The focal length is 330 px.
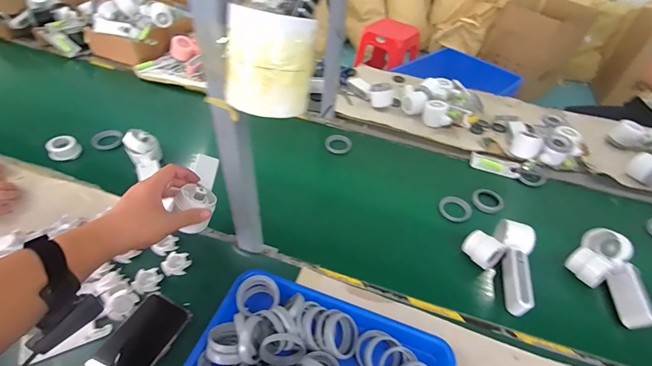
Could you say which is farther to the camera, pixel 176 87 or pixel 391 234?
pixel 176 87

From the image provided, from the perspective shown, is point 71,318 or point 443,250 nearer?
point 71,318

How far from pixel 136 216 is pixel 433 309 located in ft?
1.512

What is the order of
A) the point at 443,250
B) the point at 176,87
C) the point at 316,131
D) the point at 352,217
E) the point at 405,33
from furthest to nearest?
1. the point at 405,33
2. the point at 176,87
3. the point at 316,131
4. the point at 352,217
5. the point at 443,250

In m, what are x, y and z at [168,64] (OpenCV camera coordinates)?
(-0.499, -0.376, 1.062)

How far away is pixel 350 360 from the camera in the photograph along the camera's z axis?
0.467 metres

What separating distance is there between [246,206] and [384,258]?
378mm

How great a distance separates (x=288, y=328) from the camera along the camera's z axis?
0.456 metres

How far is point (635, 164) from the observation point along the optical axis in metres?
0.826

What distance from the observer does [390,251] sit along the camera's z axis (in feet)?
2.449

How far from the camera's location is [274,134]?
0.840 m

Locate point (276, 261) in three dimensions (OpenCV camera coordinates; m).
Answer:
(-0.086, 0.138, 0.585)

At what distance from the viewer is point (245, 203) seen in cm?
48.7

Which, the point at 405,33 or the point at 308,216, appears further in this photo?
the point at 405,33

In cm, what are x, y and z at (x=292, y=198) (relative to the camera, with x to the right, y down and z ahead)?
(-8.0, 3.8, 80.5)

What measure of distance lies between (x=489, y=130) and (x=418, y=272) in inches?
18.73

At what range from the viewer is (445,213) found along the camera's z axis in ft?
2.355

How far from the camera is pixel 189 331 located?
0.513m

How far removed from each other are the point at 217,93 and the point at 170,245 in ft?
1.119

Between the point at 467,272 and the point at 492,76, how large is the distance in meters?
2.106

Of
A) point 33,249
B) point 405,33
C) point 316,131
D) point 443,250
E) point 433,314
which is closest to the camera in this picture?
point 33,249

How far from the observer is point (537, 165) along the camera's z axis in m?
0.841

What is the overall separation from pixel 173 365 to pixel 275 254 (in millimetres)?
220
